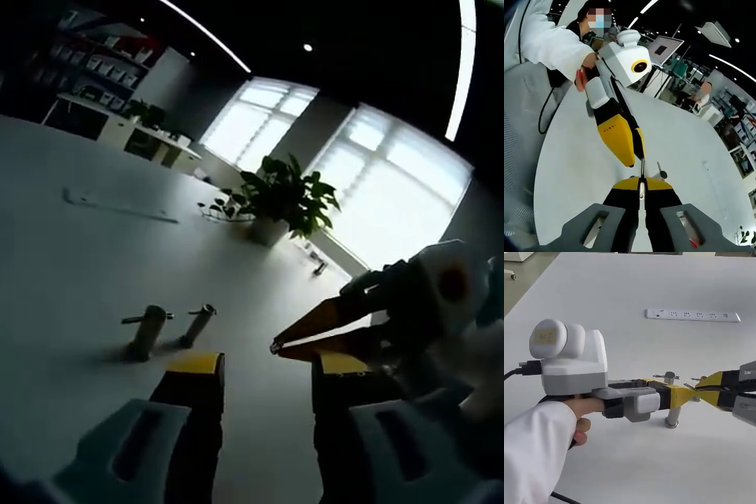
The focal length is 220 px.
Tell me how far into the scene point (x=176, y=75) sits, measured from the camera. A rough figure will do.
393 centimeters
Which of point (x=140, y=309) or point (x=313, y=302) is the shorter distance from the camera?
point (x=140, y=309)
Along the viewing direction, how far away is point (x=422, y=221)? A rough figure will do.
188 centimeters
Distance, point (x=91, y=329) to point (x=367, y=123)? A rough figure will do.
321 centimeters
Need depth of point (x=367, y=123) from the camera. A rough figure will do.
227 centimeters
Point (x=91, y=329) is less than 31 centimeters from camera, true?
yes
